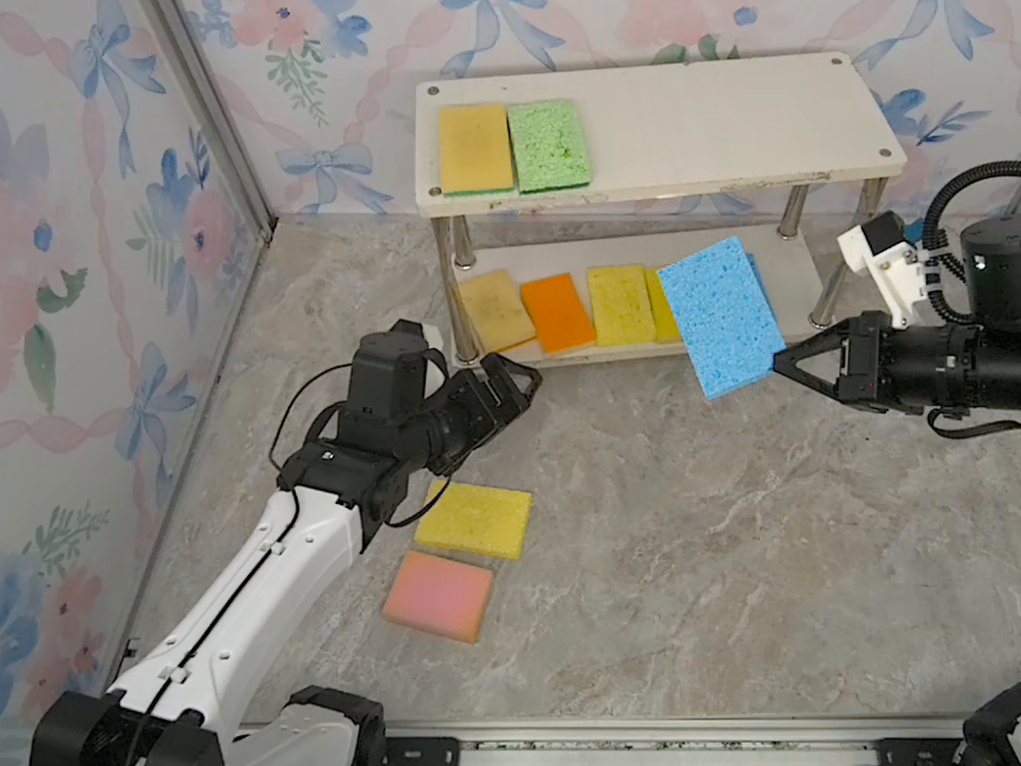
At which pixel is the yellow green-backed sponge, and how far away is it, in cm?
(476, 147), 79.2 cm
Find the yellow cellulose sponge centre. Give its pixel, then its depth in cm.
(622, 312), 101.9 cm
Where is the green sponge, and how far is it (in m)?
(548, 138), 0.795 m
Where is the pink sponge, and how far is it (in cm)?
(449, 600), 85.4 cm
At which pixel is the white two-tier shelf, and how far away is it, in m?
(524, 144), 0.787 m
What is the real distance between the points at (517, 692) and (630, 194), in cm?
52.1
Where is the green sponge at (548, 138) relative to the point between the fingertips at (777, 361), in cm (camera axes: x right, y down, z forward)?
-19.5, -21.3, 15.8
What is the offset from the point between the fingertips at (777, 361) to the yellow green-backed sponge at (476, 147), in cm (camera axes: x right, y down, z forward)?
-26.6, -20.4, 15.4
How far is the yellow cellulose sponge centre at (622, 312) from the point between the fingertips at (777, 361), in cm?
39.9
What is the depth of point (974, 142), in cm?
115.2
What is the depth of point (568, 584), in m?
0.876
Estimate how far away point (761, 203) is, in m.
1.236
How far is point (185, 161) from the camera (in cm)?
105.6
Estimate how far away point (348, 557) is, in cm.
56.7
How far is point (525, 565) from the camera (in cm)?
89.1
